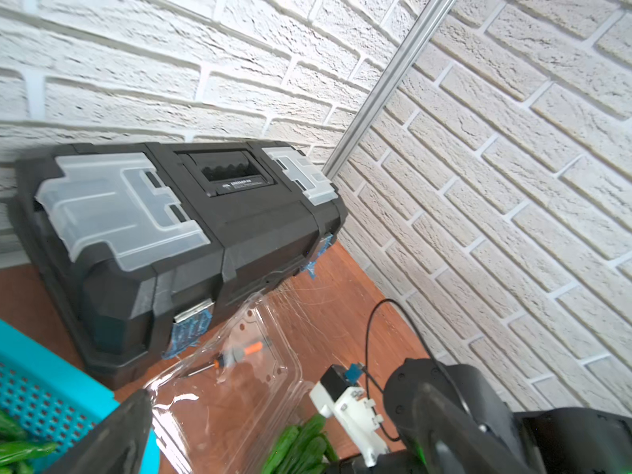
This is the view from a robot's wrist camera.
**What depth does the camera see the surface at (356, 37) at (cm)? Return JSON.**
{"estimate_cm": 48.2}

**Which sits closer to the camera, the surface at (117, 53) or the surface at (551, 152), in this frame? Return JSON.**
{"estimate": "surface at (117, 53)"}

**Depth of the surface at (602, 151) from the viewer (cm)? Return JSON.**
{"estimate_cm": 46.2}

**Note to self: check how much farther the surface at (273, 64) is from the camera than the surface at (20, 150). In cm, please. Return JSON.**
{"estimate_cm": 15.0}

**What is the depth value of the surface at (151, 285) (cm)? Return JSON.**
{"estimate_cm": 19.3}

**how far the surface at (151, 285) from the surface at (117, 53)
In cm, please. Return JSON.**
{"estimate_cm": 24.1}

